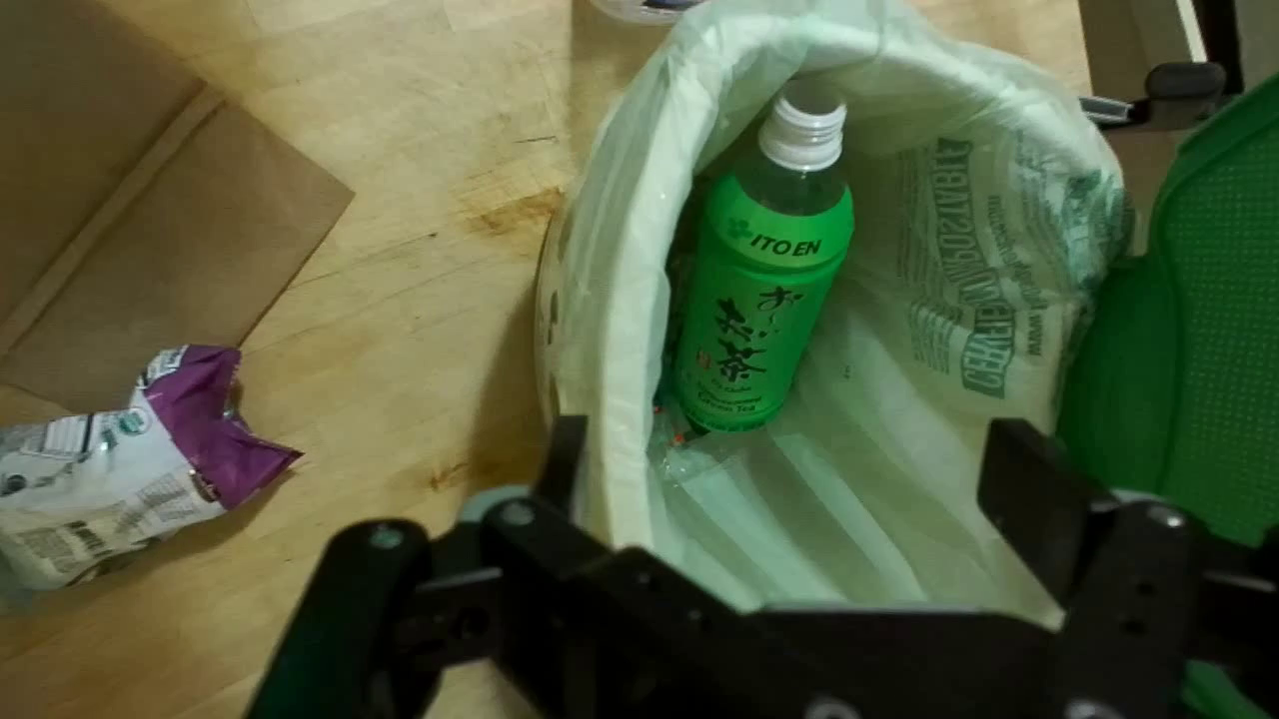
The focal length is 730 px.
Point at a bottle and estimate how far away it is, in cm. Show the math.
Location: (774, 238)
Opposite edges: (698, 240), (834, 274)
Apparent size = √((834 − 698)² + (274 − 240)²) = 140 px
True size ≈ 5.8 cm
Depth = focal length × true size ÷ apparent size = 730 × 5.8 ÷ 140 = 30.2 cm
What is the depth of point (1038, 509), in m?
0.138
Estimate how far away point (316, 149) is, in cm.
37.6
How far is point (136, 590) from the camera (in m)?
0.377
